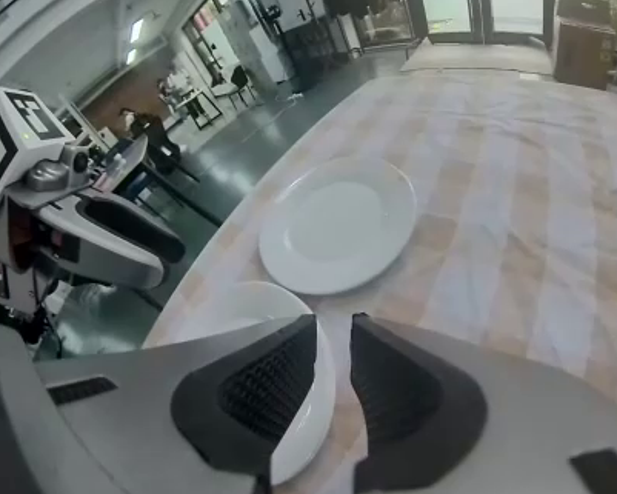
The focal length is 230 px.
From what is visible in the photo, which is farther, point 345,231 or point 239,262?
point 239,262

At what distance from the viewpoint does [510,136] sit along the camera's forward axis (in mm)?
172

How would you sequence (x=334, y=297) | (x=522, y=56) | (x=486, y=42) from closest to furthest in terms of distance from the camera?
(x=334, y=297) < (x=522, y=56) < (x=486, y=42)

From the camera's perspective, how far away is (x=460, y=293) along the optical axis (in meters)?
0.14

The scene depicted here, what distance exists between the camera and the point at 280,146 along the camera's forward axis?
6.427 ft

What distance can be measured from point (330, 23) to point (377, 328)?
365.5 cm

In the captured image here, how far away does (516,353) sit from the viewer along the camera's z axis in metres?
0.10

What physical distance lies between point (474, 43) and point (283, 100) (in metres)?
2.57

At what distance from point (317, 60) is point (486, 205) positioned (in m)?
3.81

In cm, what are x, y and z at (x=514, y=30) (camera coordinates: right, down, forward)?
(222.9, -226.9, 121.7)

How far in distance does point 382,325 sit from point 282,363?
0.139ft

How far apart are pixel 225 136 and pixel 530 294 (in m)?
3.38

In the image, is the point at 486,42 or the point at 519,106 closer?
the point at 519,106

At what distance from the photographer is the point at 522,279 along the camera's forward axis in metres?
0.12

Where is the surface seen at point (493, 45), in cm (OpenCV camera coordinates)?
(207.5, -220.5, 148.8)

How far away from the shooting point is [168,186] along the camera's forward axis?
114.6cm

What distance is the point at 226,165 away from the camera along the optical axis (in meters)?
2.25

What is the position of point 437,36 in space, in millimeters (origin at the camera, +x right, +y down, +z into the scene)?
(1572, -2566, 1844)

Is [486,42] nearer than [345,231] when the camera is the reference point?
No

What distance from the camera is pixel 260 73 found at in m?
3.38

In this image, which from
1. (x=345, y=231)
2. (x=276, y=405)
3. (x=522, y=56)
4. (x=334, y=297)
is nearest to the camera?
(x=276, y=405)

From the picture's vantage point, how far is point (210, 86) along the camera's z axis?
14.363 feet

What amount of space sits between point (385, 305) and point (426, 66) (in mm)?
2690
